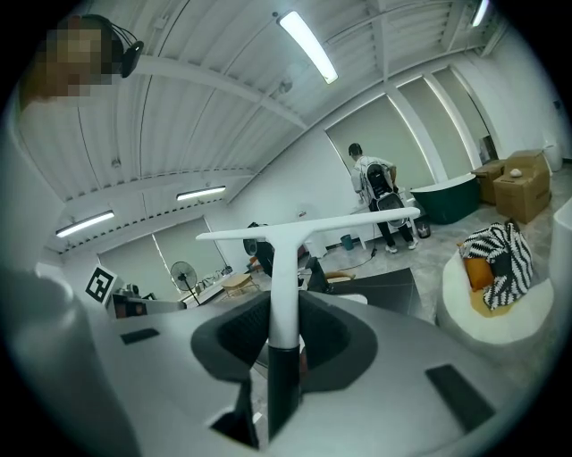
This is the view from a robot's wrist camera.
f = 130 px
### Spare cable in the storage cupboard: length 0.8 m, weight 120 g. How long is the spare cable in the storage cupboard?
0.8 m

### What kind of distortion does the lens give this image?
It has a strong fisheye distortion, with curved lines and dark, rounded corners.

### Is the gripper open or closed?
Closed around a T-shaped tool

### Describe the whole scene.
A wide fisheye view shows a white room with a ribbed ceiling, strip lights and covered windows. A white T-shaped tool stands upright in the foreground between dark gripper fingers, and a person with a dark backpack stands further back near a green tub and cardboard boxes. On the right, a black and white striped cloth and something orange rest on a rounded white piece of furniture.

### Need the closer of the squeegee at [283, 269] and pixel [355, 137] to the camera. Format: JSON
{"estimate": "squeegee at [283, 269]"}

